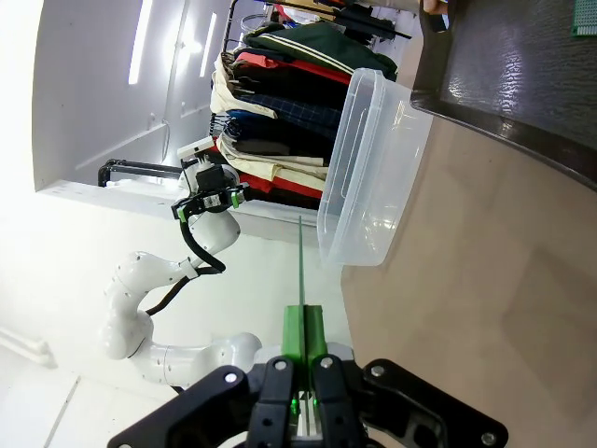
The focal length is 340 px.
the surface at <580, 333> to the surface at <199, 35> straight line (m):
5.15
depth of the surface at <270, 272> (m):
1.90
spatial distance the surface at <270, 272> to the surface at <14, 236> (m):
1.93
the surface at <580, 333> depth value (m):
0.16
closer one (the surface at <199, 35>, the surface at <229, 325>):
surface at <229, 325>
